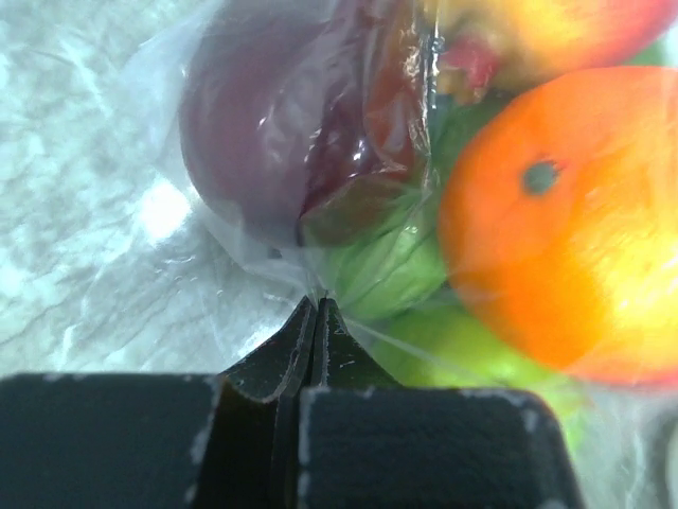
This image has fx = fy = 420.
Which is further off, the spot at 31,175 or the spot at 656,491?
The spot at 656,491

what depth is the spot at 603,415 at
About 233 millimetres

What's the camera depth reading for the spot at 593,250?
About 102 millimetres

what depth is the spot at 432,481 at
About 29 millimetres

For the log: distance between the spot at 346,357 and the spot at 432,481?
About 62 millimetres

